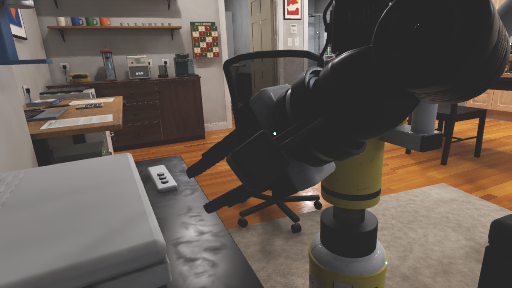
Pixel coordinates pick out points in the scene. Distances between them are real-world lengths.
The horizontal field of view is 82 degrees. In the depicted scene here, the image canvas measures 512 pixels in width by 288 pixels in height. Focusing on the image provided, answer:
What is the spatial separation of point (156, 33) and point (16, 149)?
3101 millimetres

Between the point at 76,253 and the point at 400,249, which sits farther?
the point at 400,249

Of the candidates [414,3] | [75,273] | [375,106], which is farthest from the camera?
[75,273]

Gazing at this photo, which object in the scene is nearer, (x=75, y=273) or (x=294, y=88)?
(x=294, y=88)

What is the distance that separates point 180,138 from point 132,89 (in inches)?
31.54

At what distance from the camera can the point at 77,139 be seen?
2221 millimetres

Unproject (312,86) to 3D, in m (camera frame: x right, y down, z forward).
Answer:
(0.038, -0.039, 0.198)

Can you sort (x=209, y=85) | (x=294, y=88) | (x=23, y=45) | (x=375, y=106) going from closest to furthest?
(x=375, y=106)
(x=294, y=88)
(x=23, y=45)
(x=209, y=85)

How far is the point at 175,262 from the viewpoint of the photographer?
32.8cm

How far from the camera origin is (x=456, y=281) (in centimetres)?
128.7

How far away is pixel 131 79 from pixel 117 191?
10.931 ft

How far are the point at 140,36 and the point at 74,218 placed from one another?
3.84 m

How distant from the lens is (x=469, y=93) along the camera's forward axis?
0.16 meters

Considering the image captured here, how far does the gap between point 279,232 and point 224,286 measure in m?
1.47

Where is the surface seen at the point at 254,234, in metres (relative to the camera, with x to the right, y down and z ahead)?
(-0.009, 0.521, 1.697)

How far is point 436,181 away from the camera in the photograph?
229.4 cm

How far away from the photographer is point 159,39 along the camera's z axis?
12.288 ft

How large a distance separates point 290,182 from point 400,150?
3195 mm

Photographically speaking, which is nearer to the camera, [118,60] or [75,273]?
[75,273]

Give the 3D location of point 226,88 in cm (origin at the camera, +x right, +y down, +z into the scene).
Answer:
(-42.3, -79.6, 423.0)

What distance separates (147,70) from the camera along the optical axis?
133.65 inches

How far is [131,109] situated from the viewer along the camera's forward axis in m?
3.38

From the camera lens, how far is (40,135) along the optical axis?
3.815 feet
